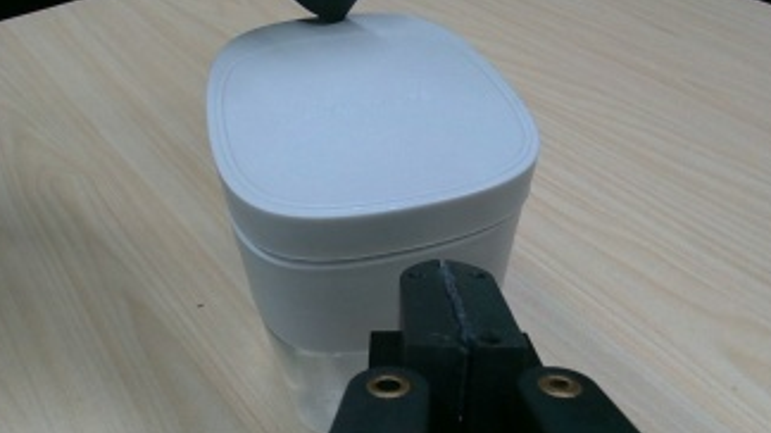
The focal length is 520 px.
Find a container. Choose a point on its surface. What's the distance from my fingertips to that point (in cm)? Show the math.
Where the fingertips would meet: at (437, 300), depth ≈ 11.2 cm
Container: at (374, 134), depth ≈ 12.0 cm
Forward = object depth - fingertip depth = 12.0 - 11.2 = 0.8 cm
Right of the fingertips ≈ -1.4 cm
Down from the fingertips ≈ -3.8 cm
Distance = √(forward² + right² + down²) = √(0.8² + (-1.4)² + (-3.8)²) = 4.1 cm
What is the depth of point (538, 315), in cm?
22.7
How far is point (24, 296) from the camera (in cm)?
22.8
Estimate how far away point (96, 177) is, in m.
0.278
